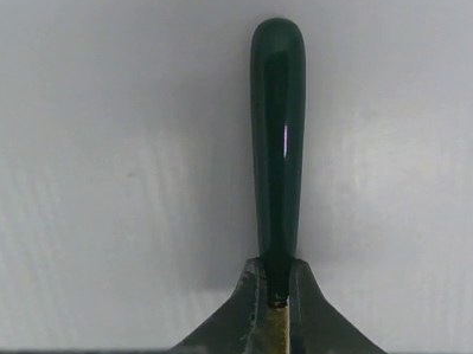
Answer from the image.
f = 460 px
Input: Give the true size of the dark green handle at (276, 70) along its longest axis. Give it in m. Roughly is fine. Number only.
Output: 0.08
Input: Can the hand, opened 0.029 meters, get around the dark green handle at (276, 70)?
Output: Yes
